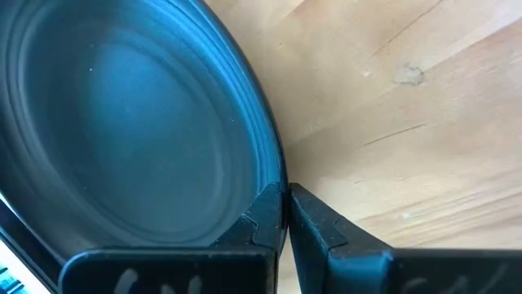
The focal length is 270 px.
[request] Is the black plate located at x=140, y=151 within 1 inch of the gripper's line of approach?
[reply] no
[request] From this vantage point, how far off is the black plate located at x=140, y=151 (inches)?
[reply] 5.7 inches
